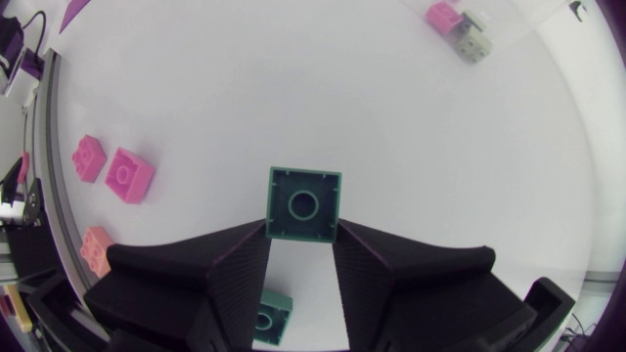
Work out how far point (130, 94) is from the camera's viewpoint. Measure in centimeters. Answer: Roughly 15.6 centimeters.
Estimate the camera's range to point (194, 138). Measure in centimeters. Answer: Roughly 15.0 centimeters.
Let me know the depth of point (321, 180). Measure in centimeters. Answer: Roughly 9.7 centimeters.
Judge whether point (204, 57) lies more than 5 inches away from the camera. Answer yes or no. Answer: Yes.
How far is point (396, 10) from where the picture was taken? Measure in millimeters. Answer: Roughly 184 millimeters.
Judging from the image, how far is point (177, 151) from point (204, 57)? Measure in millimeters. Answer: Roughly 85 millimeters.
